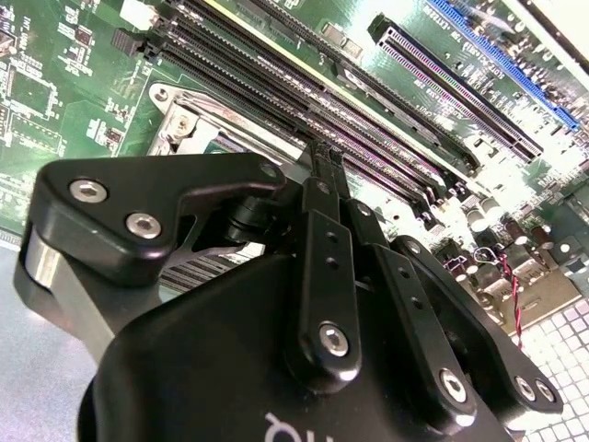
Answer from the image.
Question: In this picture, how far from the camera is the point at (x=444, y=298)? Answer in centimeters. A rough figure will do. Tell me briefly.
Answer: In this image, the depth of the point at (x=444, y=298) is roughly 11 centimeters.

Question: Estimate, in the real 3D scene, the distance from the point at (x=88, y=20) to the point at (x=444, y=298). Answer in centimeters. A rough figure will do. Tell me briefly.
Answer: The point at (x=88, y=20) and the point at (x=444, y=298) sit about 16 centimeters from each other.

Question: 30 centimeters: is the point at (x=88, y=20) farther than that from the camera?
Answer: No

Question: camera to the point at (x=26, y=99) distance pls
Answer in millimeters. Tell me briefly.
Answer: The distance between the lens and the point at (x=26, y=99) is 150 millimeters.

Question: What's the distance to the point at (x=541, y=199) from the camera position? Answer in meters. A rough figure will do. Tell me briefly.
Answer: The point at (x=541, y=199) is at a depth of 0.18 meters.

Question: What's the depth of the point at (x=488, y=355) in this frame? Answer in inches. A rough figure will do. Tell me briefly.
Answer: The point at (x=488, y=355) sits 4 inches from the camera.

